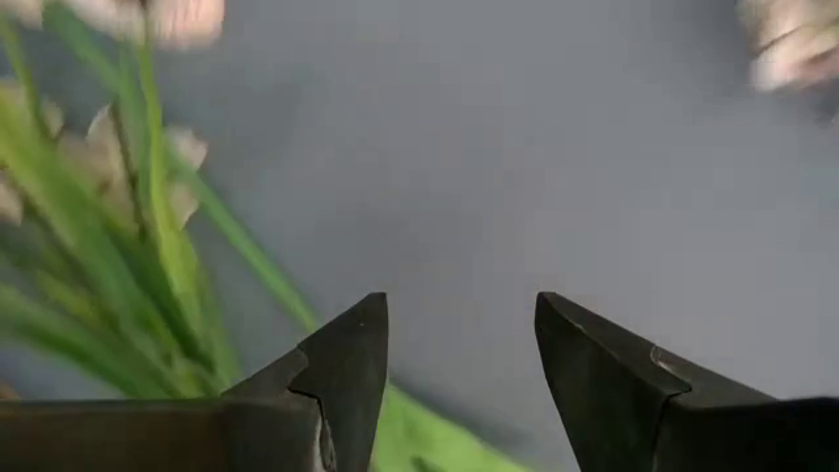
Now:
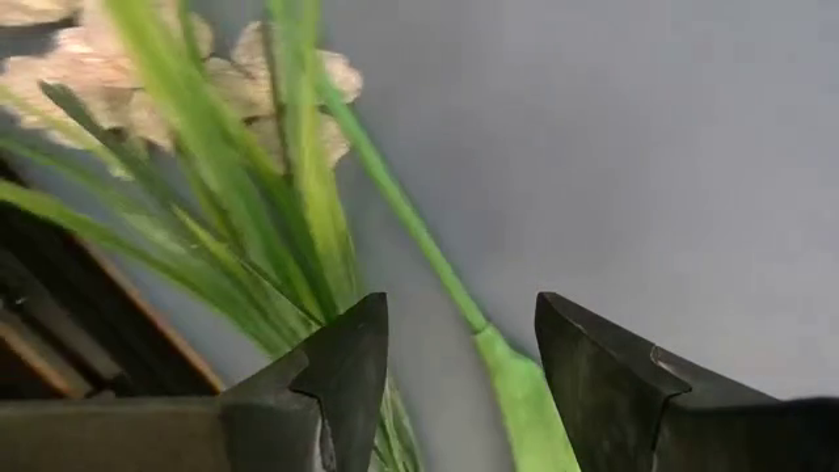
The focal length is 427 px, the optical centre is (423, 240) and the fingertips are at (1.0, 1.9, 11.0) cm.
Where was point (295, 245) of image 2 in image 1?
[151, 290]
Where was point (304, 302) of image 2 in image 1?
[164, 340]
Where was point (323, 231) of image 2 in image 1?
[178, 274]
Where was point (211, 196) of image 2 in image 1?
[65, 254]
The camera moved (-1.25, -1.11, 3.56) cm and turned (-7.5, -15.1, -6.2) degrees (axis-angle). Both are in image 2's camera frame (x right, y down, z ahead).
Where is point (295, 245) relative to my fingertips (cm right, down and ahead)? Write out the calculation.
In image 1: (151, 290)
Lens distortion: small
Without the rotation = (151, 290) rotated by (7.5, 15.1, 6.2) degrees = (289, 211)
Shift in y = 211 - 245 = -34 px
Pixels from centre = 211 - 240 = -29 px
Depth = (focal length * move down - pixels from centre * move ahead) / shift = (427 * (-1.11) - (-29) * 3.56) / (-34) = (-473.97 - (-103.24)) / (-34) = -370.73 / (-34) = 10.9 cm
Right of the camera = (x - centre x) * depth / focal length = (295 - 423) * 10.9 / 427 = -3.3 cm
Down from the camera = (y - centre y) * depth / focal length = (245 - 240) * 10.9 / 427 = 0.1 cm
Offset = (right, down, depth) - fingertips = (-3.3, 0.1, 10.9) - (1.0, 1.9, 11.0) = (-4.3, -1.8, -0.1) cm
Would the fingertips close on that exact spot? maybe
